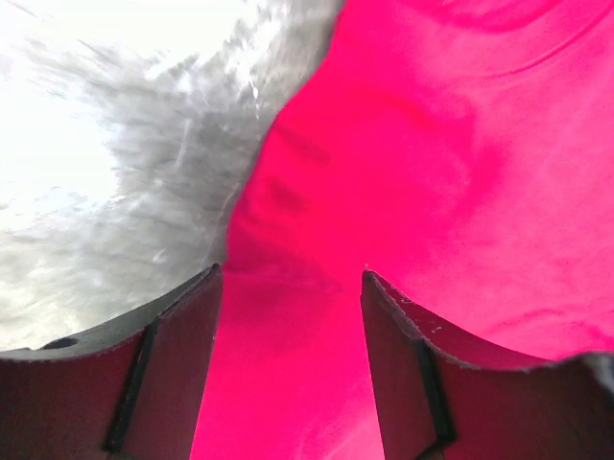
Of the surface at [464, 290] and the red cloth at [432, 173], which is a longer way from the camera?
=> The surface at [464, 290].
Of the surface at [241, 234] and the surface at [612, 159], which is a longer way from the camera?
=> The surface at [612, 159].
Of the surface at [229, 381] and the surface at [337, 111], which is a longer way from the camera?
=> The surface at [229, 381].
From where this photo was taken, how far away is the surface at [408, 214]?
=> About 7.5 inches.
The surface at [316, 391] is how far from the camera?
=> About 8.6 inches.
What distance is there between the surface at [241, 234] and the red cloth at [432, 173]?
=> About 3.8 inches.
Q: distance between the surface at [612, 159] and the surface at [316, 391]?
=> About 8.9 inches.
